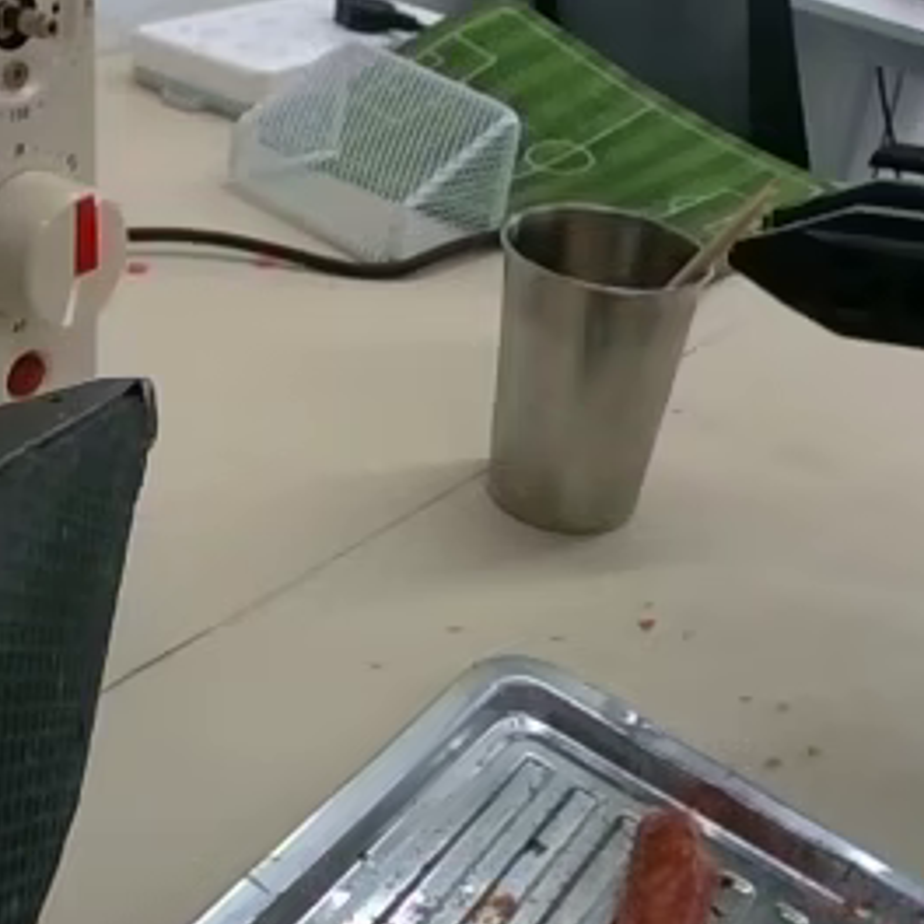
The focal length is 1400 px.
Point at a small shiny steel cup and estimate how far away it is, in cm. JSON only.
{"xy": [593, 330], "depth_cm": 38.6}
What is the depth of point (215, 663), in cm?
33.9
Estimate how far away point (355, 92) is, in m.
0.679
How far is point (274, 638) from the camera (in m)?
0.354
